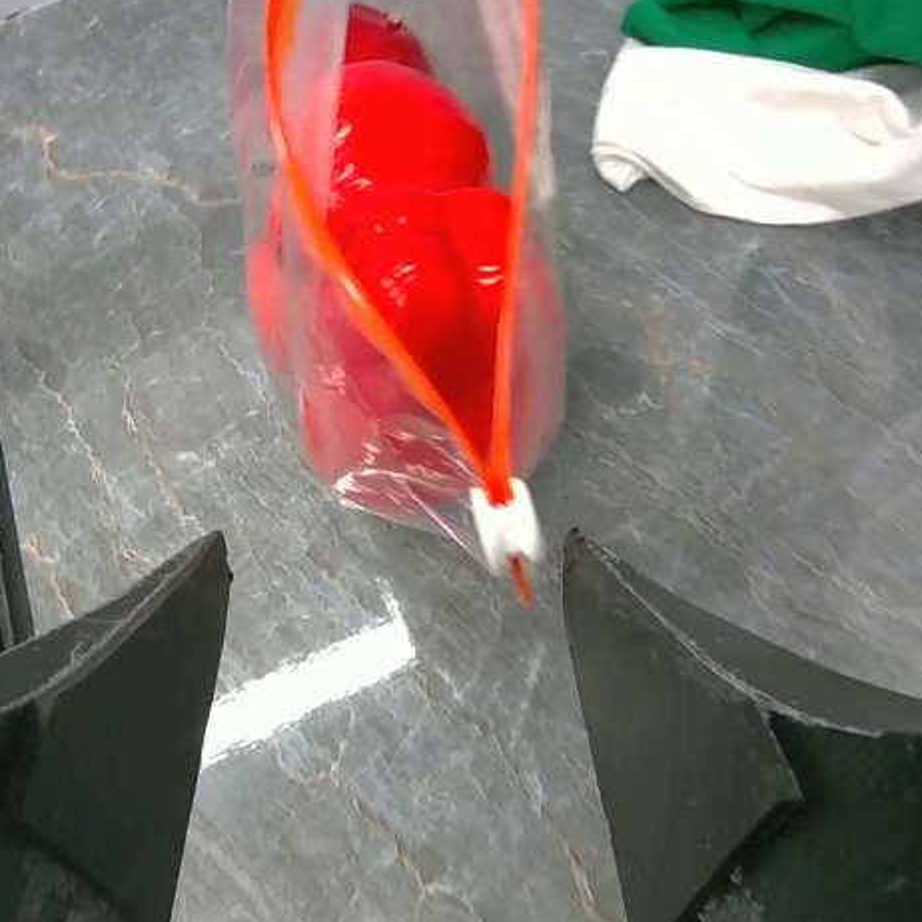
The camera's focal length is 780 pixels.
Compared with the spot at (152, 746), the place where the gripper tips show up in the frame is higher.
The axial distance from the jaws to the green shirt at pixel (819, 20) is 323 millimeters.
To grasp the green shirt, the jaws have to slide right.
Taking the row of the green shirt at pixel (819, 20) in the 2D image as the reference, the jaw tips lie below it.
